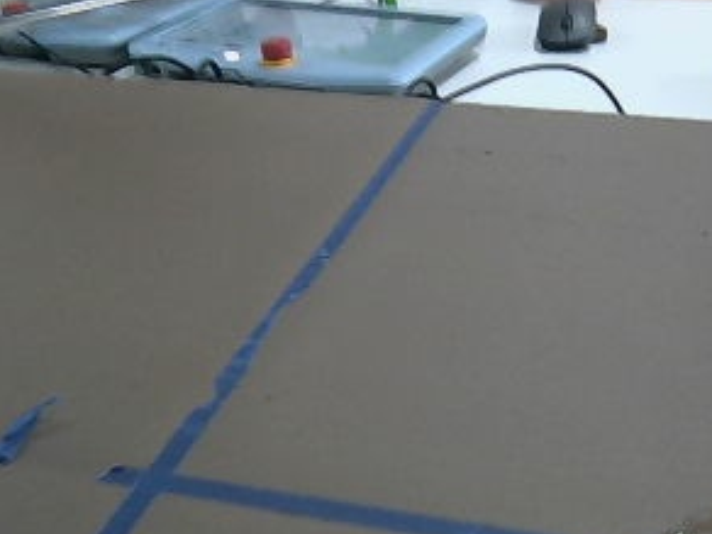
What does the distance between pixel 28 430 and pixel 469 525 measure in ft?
0.558

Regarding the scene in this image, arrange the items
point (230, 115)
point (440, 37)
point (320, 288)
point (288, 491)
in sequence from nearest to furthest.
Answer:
point (288, 491)
point (320, 288)
point (230, 115)
point (440, 37)

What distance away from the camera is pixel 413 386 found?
1.432ft

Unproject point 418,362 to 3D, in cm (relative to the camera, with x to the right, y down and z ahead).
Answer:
(2.5, 3.8, 45.1)

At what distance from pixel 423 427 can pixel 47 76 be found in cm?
48.6

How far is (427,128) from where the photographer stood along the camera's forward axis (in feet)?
2.246

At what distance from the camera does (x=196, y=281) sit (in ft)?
1.702

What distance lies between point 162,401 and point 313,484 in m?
0.081

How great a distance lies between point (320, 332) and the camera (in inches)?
18.70

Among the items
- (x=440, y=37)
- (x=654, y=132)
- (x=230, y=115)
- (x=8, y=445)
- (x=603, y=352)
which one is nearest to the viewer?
(x=8, y=445)

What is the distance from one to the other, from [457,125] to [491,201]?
0.112 metres

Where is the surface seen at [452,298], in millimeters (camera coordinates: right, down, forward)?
(43, 14, 497)

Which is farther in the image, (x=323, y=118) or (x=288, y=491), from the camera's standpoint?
(x=323, y=118)

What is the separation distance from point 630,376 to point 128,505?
0.197 m

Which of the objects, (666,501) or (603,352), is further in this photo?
(603,352)

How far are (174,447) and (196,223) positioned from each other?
0.626 feet

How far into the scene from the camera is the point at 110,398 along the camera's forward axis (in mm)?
435

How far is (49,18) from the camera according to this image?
1.149m

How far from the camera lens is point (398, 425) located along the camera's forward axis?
1.356ft

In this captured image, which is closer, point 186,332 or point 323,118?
point 186,332

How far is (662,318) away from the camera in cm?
47.6

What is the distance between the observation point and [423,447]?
15.77 inches

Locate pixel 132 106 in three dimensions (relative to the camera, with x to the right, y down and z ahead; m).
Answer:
(-0.142, -0.102, 0.735)
